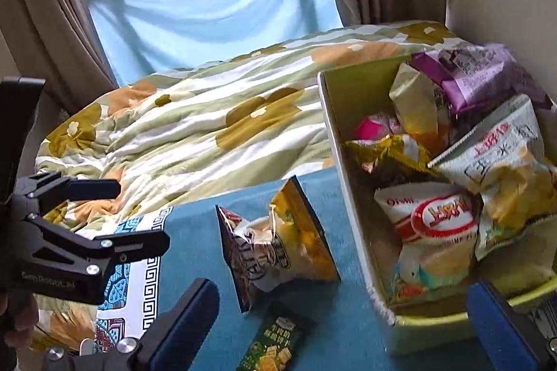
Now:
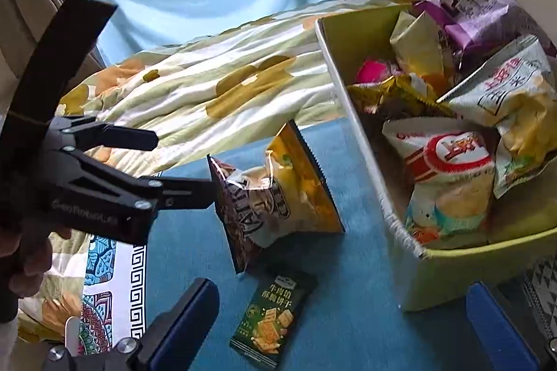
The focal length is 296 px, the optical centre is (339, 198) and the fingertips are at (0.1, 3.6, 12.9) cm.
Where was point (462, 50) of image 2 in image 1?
[456, 110]
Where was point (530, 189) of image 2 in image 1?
[510, 250]
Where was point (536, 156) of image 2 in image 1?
[515, 225]
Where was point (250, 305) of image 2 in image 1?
[253, 342]
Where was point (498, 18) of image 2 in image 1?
[493, 77]
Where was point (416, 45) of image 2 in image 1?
[412, 104]
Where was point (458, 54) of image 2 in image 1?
[454, 110]
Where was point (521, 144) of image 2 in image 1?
[501, 213]
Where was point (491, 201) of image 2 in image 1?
[472, 261]
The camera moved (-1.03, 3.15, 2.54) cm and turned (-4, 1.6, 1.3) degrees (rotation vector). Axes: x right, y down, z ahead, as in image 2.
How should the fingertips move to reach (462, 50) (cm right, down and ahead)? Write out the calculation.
Match in image 1: (456, 110)
Lens distortion: too large to triangulate
Depth: about 22.6 cm
Right of the camera: about 11.1 cm
Down from the camera: about -13.5 cm
Offset = (right, down, depth) - fingertips = (11.1, -13.5, 22.6) - (0.1, 3.6, 12.9) = (11.0, -17.1, 9.7) cm
If I closed now, would that point be between the fingertips? no
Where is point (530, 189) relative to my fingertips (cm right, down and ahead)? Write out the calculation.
Match in image 1: (510, 250)
Lens distortion: too large to triangulate
Depth: about 20.0 cm
Right of the camera: about 15.3 cm
Down from the camera: about -0.8 cm
Offset = (right, down, depth) - fingertips = (15.3, -0.8, 20.0) - (0.1, 3.6, 12.9) = (15.2, -4.4, 7.1) cm
If I closed now, would that point be between the fingertips? no
